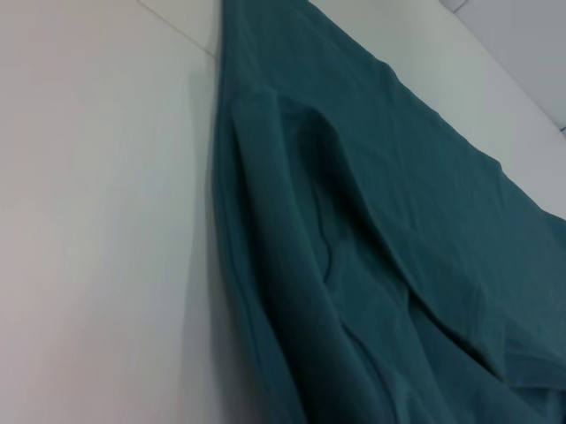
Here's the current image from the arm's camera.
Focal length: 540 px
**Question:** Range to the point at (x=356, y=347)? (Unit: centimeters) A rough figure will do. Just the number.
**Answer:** 25

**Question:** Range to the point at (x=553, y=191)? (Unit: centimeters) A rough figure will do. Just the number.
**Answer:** 77

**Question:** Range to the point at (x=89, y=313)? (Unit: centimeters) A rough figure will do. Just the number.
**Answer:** 18

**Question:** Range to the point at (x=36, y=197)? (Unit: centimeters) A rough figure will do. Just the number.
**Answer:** 18

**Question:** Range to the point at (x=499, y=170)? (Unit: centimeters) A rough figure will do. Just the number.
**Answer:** 60

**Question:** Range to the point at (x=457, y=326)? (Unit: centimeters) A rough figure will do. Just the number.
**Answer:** 34

